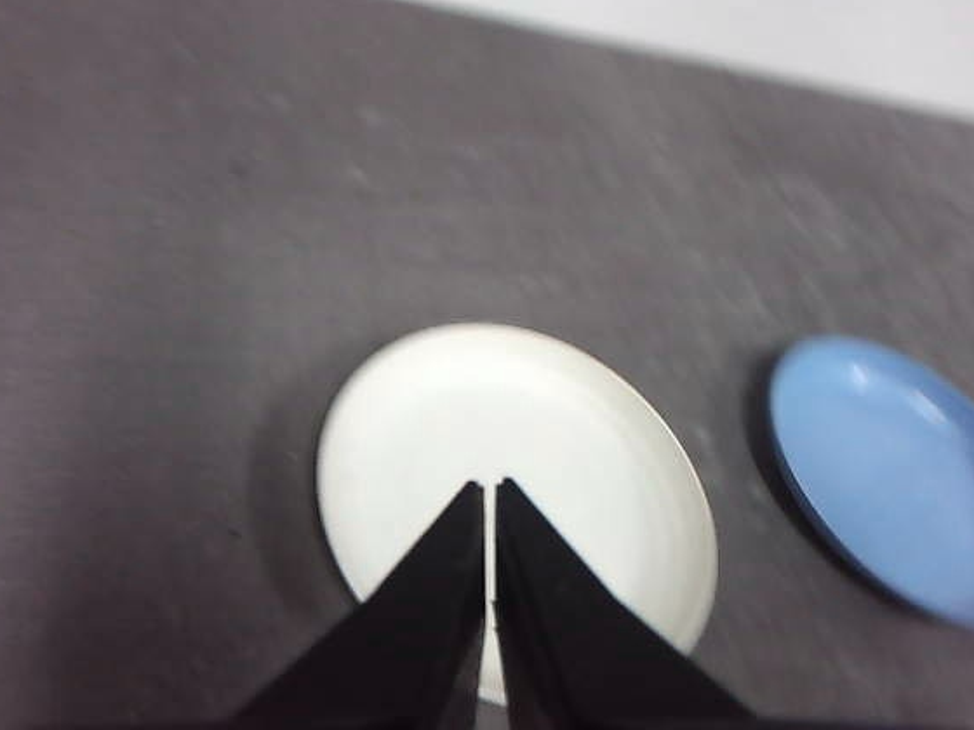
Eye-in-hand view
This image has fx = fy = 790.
I need to move sideways to line up with the white plate located at (456, 404), and the move is 20mm to the left.
Counting only the direction the gripper points, the white plate located at (456, 404) is ahead of the jaw tips by 279mm.
